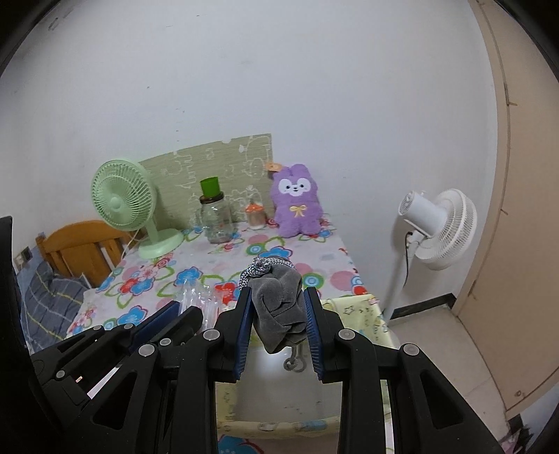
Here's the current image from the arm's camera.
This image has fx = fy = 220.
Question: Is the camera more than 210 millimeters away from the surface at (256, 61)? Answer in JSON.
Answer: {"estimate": true}

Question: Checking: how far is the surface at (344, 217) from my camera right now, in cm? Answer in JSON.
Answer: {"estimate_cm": 74.0}

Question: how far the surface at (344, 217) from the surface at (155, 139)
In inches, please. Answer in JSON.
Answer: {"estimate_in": 28.0}

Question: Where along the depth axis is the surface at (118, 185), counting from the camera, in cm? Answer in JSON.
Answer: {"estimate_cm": 42.4}

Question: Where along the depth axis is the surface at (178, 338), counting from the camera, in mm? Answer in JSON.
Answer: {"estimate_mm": 107}

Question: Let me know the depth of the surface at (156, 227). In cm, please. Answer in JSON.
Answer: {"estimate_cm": 73.8}

